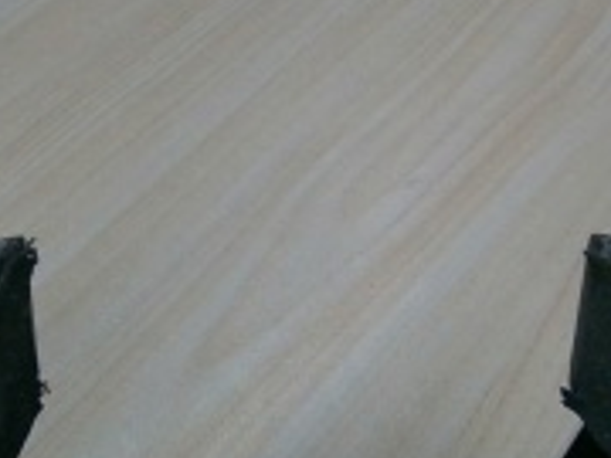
nearer the camera? the point at (442, 354) or the tabletop seen at (39, 72)
Reply in plain English.
Answer: The point at (442, 354) is the nearer one.
depth of the point at (208, 154)
Answer in cm. Reply in plain English.
Answer: I'd say 18.6 cm.
Now find how far the tabletop seen at (39, 72) is from the point at (388, 310). Answer in cm. Reply in plain English.
Answer: roughly 12.3 cm
Any idea how far the point at (422, 357) is from the point at (208, 154)? Answer in cm. Reply in plain English.
Answer: Approximately 7.4 cm.
